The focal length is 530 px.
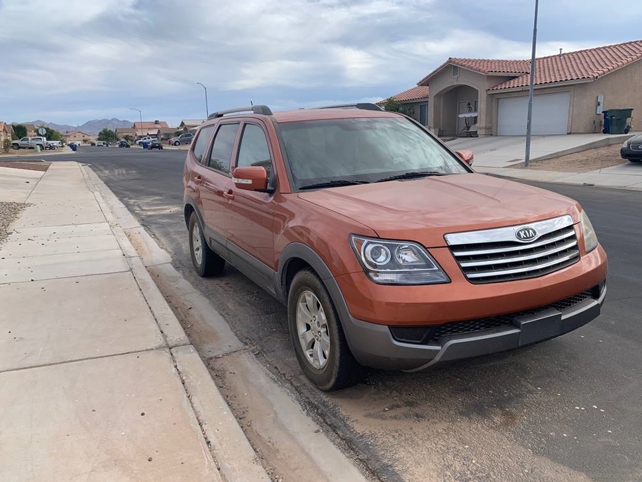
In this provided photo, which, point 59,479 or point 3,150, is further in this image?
point 3,150

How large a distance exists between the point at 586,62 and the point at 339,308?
3055 centimetres

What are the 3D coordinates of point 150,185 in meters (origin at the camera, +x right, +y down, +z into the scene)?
(-5.61, -1.81, 17.32)

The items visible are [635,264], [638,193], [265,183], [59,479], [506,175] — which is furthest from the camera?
[506,175]

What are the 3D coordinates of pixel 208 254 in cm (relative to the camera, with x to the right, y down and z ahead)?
(-129, 15, 600)

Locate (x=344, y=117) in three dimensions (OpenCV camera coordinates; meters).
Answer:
(0.20, -1.07, 4.53)

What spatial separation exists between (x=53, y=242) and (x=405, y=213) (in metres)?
6.54

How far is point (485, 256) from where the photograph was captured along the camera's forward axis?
2.88 metres

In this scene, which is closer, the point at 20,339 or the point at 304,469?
the point at 304,469

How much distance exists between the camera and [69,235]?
8.36 metres

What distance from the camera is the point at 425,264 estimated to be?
2833mm

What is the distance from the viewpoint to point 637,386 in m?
3.40

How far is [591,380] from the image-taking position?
3503mm

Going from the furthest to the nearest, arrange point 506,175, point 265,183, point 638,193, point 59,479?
point 506,175, point 638,193, point 265,183, point 59,479

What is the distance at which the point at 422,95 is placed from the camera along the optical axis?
38527mm

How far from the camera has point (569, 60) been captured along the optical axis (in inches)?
1198

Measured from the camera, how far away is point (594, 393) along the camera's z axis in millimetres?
3348

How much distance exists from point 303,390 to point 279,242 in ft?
3.39

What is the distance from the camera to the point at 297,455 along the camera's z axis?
114 inches

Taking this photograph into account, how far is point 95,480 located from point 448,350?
6.20 feet

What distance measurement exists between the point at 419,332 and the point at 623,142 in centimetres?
2306

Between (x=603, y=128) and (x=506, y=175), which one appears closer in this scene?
(x=506, y=175)

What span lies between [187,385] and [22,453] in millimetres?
1018
